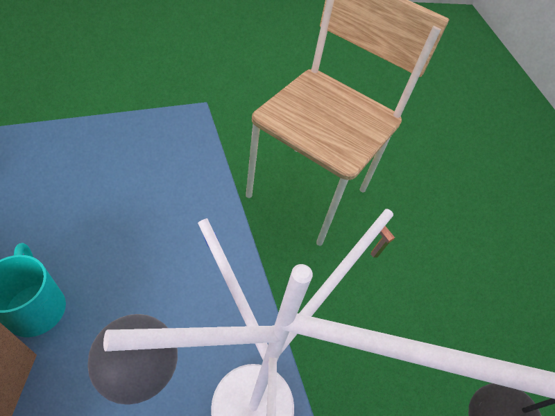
(1) Which is nearer to the camera, would you say: the mug located at [22, 288] or the hex key located at [383, 242]?
Solution: hex key
(2) The ball located at [130, 366] nearer to the lens than point [26, 267]?
Solution: Yes.
(3) Point [57, 243] and the mug located at [22, 288]: distance, in m? Leave out the unit.
Solution: 0.085
(4) Can you tell me which is farther away, point [57, 243] or point [8, 337]?
Solution: point [57, 243]
(5) Where along the depth axis is point [84, 16], counting from the camera, in m? Leave out the unit.
Solution: 2.499
